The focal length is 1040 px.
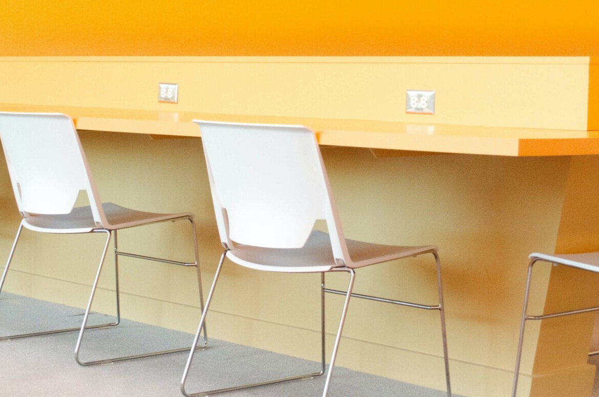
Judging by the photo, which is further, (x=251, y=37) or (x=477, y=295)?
(x=251, y=37)

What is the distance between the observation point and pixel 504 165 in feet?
8.64

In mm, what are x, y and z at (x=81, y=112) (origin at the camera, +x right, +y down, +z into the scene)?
(-725, -286, 3427)

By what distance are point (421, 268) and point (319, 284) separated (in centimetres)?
36

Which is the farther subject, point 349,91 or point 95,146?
point 95,146

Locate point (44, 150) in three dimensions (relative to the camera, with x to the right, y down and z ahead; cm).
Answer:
(-71, -13, 287)

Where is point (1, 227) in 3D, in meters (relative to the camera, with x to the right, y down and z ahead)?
(-1.17, 0.11, 4.05)

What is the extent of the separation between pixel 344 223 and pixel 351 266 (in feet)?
2.14

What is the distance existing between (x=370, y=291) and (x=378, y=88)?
569 mm

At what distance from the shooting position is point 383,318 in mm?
2890

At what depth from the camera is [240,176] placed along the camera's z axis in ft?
7.78

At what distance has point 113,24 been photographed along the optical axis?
5.54 metres

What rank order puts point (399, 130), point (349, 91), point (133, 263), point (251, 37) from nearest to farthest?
point (399, 130), point (349, 91), point (133, 263), point (251, 37)

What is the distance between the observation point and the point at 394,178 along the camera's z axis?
2.86 metres

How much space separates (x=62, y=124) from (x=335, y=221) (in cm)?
92

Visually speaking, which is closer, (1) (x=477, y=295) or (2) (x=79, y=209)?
(1) (x=477, y=295)

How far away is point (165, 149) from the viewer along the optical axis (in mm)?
3472

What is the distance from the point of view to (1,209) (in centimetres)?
404

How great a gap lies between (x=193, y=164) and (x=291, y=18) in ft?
7.93

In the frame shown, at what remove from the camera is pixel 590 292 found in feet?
8.77

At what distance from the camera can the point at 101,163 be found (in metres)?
3.70

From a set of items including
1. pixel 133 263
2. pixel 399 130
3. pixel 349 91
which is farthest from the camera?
pixel 133 263

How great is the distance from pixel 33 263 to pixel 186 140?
3.03 feet
